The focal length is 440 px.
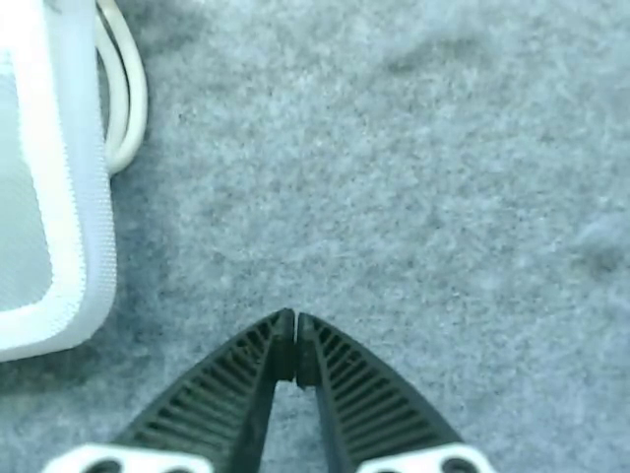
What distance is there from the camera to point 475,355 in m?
0.130

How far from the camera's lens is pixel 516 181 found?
0.138 metres

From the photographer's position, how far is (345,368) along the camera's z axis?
10.4 cm

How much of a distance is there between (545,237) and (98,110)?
13.9 cm

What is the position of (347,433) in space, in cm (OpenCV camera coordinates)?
(0.4, 3.7, 8.4)

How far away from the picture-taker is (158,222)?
0.147 meters

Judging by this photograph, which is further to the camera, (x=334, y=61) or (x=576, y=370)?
(x=334, y=61)

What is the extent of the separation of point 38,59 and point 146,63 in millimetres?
44

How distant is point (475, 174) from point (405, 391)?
0.076 metres

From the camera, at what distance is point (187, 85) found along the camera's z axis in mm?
155

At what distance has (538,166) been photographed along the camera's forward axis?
138 mm

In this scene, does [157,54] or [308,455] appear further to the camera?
[157,54]

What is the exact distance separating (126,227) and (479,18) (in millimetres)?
136

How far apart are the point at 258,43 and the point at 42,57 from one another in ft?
0.218

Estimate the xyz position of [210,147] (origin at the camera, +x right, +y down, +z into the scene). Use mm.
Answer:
(-39, -30, 150)

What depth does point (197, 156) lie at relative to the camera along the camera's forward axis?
0.492 feet

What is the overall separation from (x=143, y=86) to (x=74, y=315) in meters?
0.082

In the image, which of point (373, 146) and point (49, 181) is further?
point (373, 146)

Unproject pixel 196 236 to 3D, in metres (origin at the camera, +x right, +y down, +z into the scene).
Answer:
(-0.043, 0.000, 0.145)

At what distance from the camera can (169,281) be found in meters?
0.143

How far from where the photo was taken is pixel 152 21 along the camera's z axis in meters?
0.161
